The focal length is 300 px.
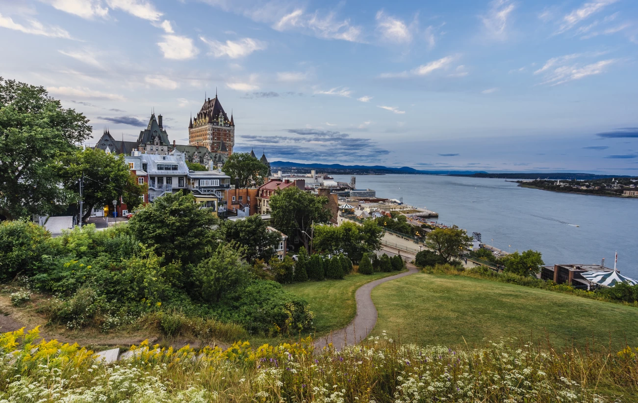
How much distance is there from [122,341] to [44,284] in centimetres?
377

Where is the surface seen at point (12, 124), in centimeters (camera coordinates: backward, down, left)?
(-1549, -399, 1599)

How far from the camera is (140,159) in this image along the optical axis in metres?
37.2

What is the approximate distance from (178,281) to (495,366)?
39.4ft

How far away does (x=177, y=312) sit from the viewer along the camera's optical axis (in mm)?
9406

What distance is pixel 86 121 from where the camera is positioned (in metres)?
20.0

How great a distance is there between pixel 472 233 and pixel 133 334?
2969 inches

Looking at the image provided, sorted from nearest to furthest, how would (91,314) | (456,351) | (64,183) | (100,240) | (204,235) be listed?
(456,351)
(91,314)
(100,240)
(204,235)
(64,183)

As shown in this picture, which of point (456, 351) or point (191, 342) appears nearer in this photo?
point (456, 351)

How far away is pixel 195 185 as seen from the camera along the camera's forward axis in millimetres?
41469

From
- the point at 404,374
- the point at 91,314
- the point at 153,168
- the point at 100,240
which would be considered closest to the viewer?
the point at 404,374

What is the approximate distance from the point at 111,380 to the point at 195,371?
1536 mm

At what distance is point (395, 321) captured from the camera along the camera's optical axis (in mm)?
13984

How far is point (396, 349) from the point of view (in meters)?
5.49

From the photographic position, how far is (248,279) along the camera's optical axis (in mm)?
14039

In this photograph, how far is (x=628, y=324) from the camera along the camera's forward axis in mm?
13109

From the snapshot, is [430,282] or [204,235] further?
[430,282]

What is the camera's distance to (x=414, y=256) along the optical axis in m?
41.6

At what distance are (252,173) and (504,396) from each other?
6105 centimetres

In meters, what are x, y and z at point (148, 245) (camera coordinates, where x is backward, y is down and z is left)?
(-13.52, 1.99, 7.77)

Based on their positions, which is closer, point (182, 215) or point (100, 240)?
point (100, 240)

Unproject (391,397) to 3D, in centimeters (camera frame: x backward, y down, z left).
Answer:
(-420, 277, -103)

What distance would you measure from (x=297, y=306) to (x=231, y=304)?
287 cm
